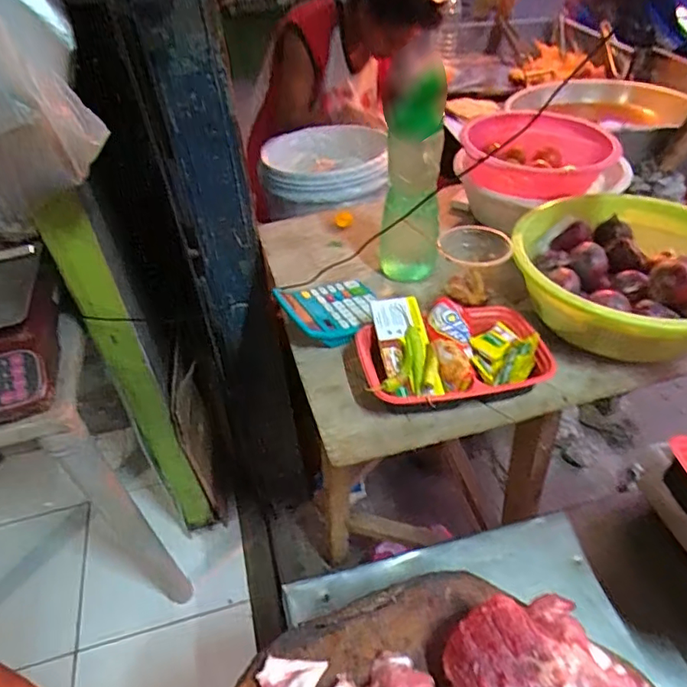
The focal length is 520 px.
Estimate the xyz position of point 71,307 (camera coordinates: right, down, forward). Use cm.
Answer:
(-46.5, -6.1, 89.4)

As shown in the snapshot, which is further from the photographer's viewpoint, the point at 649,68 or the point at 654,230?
the point at 649,68

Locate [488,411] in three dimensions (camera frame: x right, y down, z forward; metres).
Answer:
(0.167, 0.079, 0.602)

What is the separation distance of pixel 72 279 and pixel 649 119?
49.94 inches

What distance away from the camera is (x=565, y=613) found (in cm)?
44.5

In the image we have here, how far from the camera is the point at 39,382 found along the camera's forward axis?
0.756 m

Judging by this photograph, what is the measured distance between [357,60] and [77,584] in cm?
150.8

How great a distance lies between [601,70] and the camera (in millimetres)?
1587

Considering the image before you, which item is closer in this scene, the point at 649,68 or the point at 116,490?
the point at 116,490

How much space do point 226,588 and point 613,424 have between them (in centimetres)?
125.3

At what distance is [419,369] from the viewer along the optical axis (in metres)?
0.602

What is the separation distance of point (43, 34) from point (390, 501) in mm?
1348

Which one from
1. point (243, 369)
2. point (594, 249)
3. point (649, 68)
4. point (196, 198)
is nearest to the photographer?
point (594, 249)

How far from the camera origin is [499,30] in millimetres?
1780

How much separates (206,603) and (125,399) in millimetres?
537

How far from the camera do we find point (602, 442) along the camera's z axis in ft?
5.475

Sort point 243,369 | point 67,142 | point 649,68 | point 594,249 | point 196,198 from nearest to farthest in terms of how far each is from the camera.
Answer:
point 67,142
point 594,249
point 196,198
point 243,369
point 649,68

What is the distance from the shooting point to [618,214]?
756mm

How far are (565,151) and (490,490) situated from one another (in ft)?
3.339

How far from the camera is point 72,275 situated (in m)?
0.805

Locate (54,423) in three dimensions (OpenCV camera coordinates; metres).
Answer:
(-0.422, 0.117, 0.765)

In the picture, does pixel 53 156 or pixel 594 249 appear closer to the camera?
pixel 53 156

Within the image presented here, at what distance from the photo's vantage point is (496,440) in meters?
1.553
